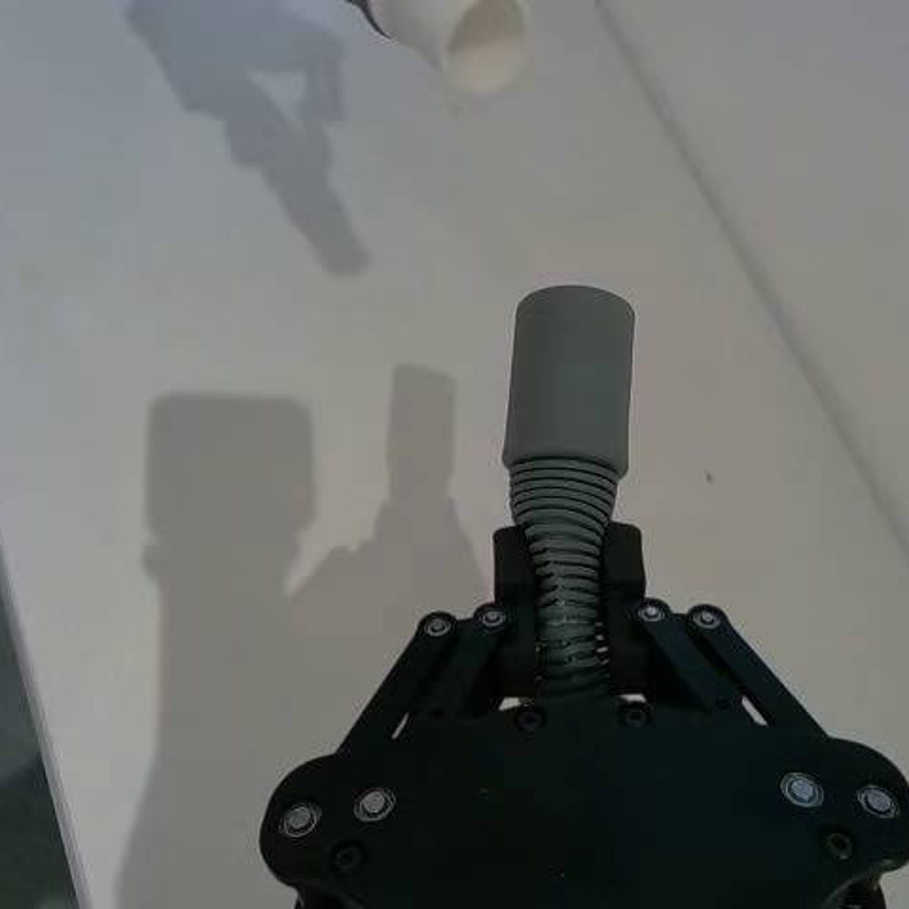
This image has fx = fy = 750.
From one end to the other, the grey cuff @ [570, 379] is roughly 1.6 inches.
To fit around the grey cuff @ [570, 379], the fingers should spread 1.1 inches.
